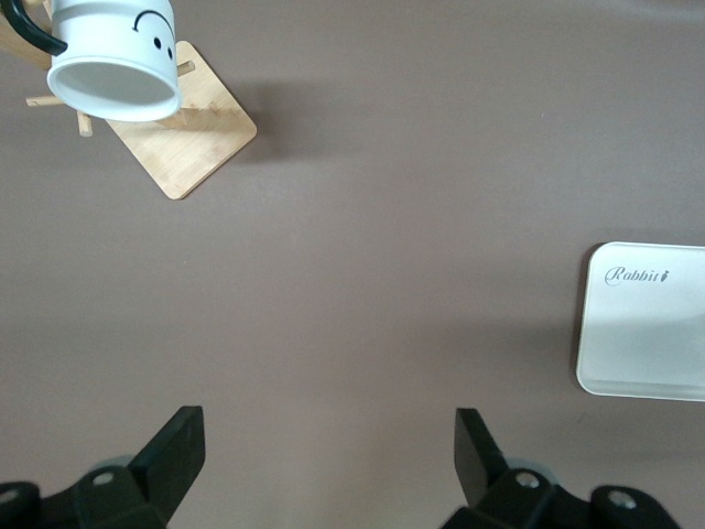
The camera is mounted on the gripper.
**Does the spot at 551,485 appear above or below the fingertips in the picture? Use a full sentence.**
In the picture, the spot at 551,485 is below the fingertips.

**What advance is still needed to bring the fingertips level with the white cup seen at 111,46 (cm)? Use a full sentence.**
For the fingertips to be even with the white cup seen at 111,46, the arm must advance 14.9 centimetres.

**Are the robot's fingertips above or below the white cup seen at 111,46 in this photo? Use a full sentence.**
The robot's fingertips appear below the white cup seen at 111,46 in the photo.

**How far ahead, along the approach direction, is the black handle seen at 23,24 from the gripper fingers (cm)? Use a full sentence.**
Depth-wise, along the approach, the black handle seen at 23,24 lies in front of the fingers by 12.8 centimetres.

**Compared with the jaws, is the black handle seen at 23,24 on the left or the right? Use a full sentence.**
With respect to the fingers, the black handle seen at 23,24 is located on the left.

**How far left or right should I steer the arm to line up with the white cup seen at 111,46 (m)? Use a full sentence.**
The arm's lateral step to align the jaws with the white cup seen at 111,46 is 0.160 metres left.

